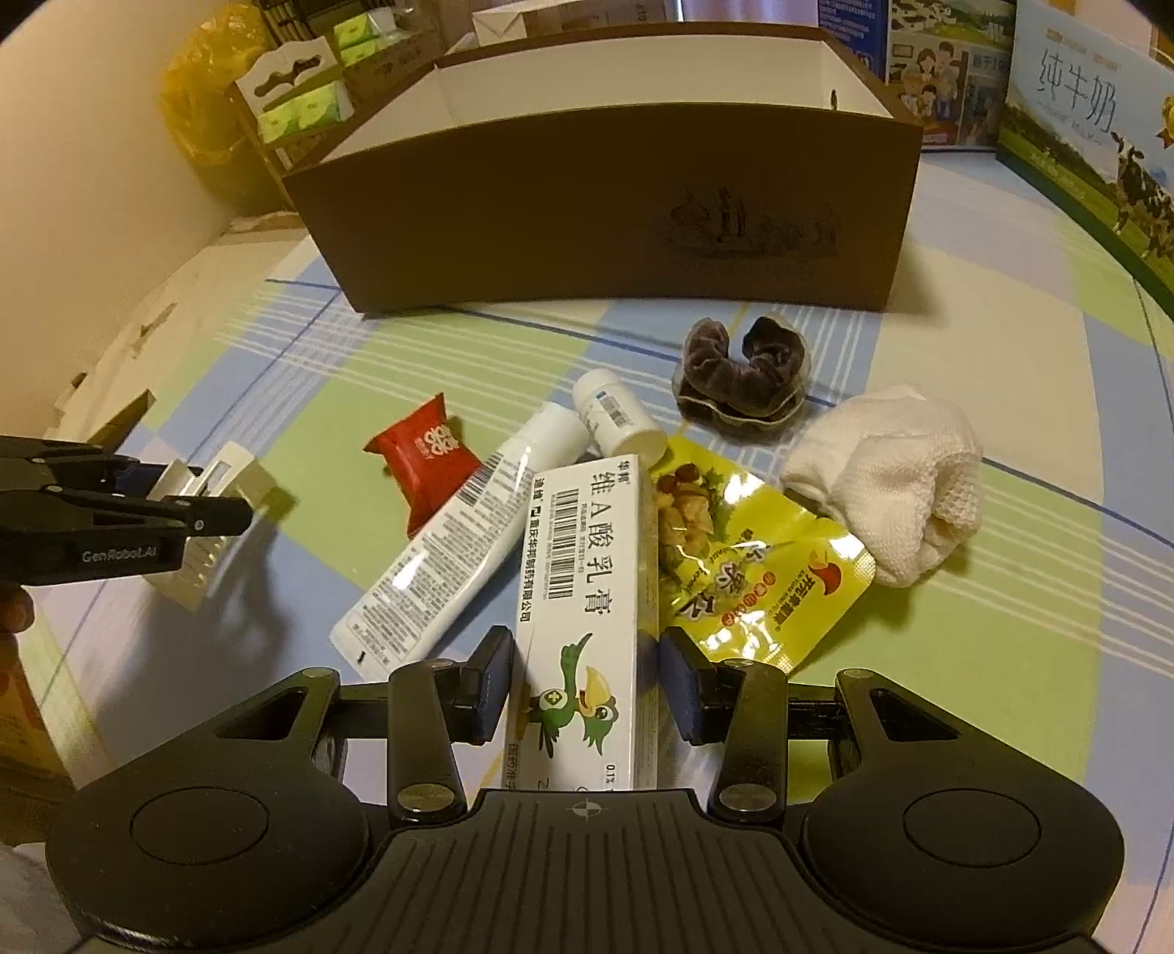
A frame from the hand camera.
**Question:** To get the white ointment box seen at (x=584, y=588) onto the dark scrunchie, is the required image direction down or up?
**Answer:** up

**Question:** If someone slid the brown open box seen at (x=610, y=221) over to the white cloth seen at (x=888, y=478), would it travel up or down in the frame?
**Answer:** down

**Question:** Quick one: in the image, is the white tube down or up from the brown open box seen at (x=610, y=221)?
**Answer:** down

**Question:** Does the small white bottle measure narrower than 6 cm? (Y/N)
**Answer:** Y

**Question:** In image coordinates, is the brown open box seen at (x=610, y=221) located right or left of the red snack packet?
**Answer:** right

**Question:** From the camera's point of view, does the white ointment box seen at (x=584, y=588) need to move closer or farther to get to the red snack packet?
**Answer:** farther

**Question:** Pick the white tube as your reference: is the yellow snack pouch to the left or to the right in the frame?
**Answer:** right

